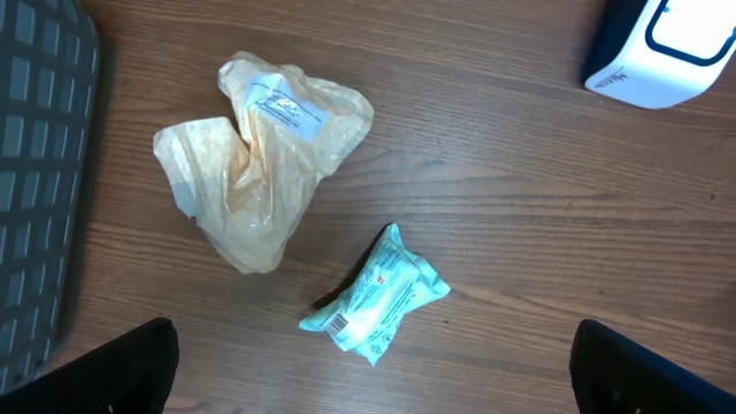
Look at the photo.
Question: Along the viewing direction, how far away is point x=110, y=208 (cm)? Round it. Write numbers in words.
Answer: thirty-six centimetres

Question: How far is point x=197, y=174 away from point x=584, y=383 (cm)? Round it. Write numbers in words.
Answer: twenty-nine centimetres

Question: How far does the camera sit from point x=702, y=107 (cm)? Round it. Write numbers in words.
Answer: thirty-nine centimetres

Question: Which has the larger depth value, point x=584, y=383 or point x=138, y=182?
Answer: point x=138, y=182

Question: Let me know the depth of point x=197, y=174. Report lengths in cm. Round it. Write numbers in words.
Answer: thirty centimetres

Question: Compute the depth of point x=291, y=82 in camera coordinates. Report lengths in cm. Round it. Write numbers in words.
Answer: thirty-one centimetres

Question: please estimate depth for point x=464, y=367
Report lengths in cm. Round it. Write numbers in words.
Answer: thirty-nine centimetres

